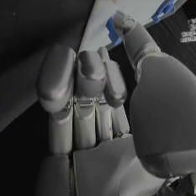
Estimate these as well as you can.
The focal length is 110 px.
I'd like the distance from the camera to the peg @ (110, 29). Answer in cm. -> Around 12.3 centimetres.
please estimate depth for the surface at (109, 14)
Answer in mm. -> The camera is 117 millimetres from the surface at (109, 14).
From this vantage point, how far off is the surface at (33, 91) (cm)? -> 16.5 centimetres.
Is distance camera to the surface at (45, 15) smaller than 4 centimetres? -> no
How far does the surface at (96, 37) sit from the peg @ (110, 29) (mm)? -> approx 37 millimetres
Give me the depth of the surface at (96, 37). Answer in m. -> Close to 0.155 metres.
